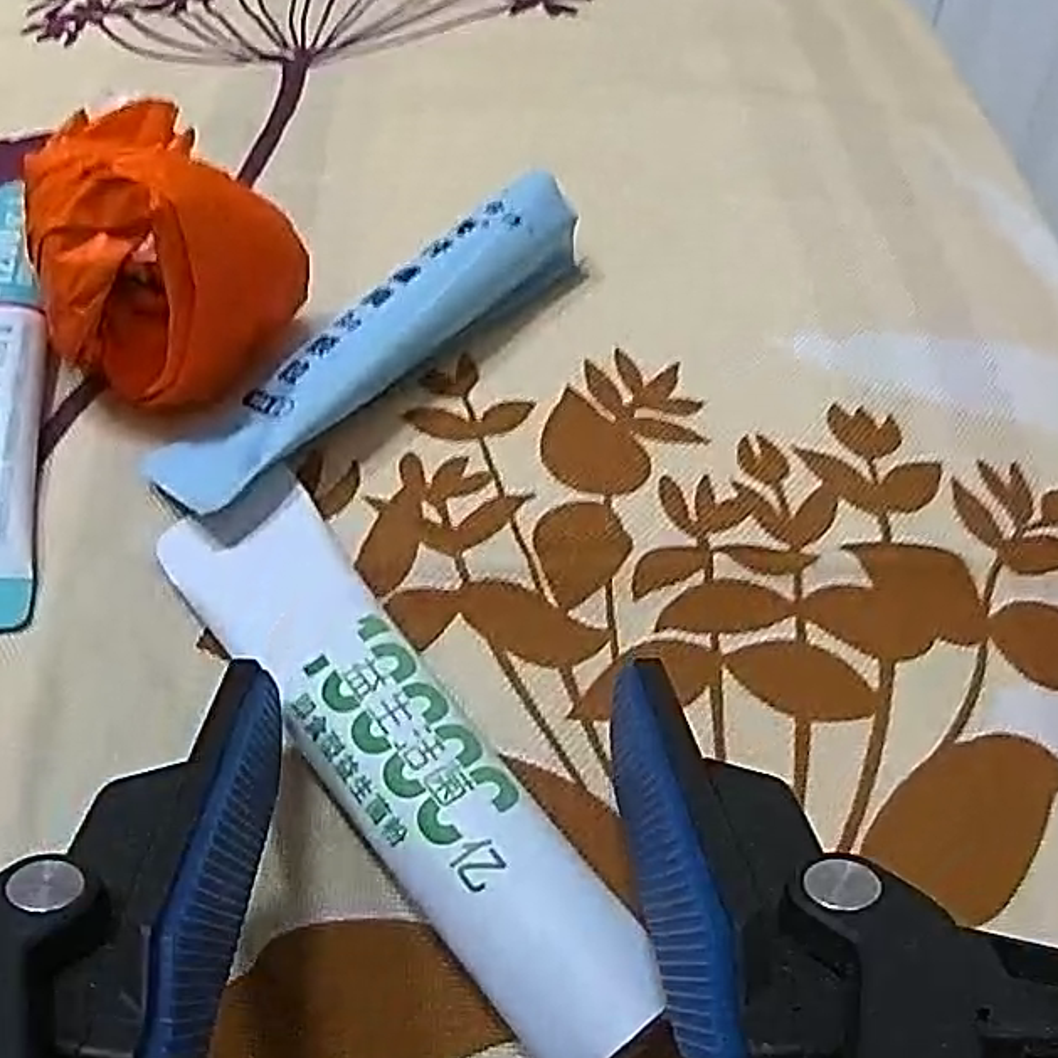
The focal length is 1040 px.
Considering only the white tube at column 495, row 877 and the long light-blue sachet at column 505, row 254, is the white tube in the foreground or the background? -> the foreground
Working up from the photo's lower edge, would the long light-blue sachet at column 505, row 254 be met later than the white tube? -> yes
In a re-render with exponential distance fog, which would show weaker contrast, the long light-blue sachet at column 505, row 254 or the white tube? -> the long light-blue sachet
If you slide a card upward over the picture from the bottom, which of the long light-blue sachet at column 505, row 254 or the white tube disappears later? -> the long light-blue sachet
